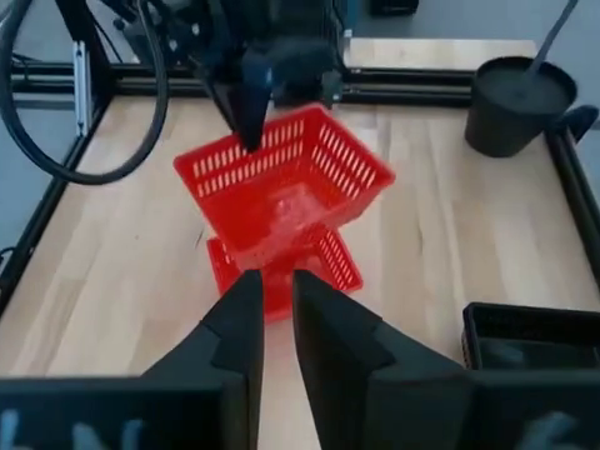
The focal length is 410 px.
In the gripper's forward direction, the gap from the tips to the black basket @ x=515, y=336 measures 0.257m.
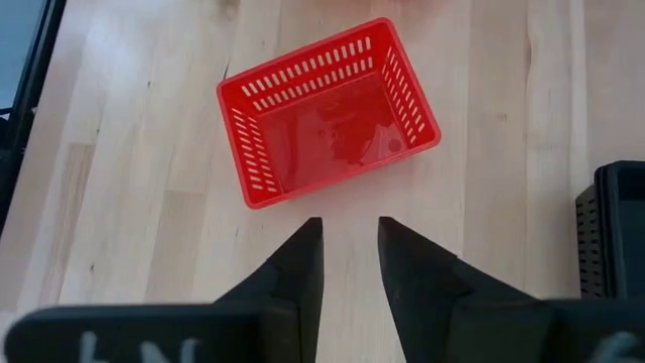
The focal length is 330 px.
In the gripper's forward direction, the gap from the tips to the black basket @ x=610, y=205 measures 0.091m.
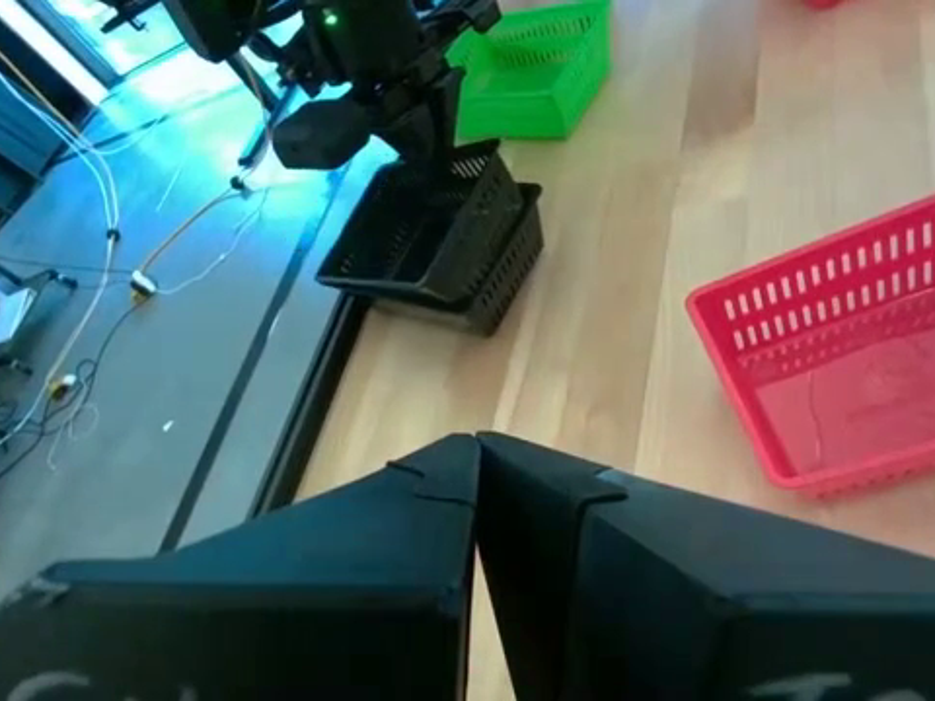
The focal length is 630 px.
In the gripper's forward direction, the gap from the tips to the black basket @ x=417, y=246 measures 0.421m.
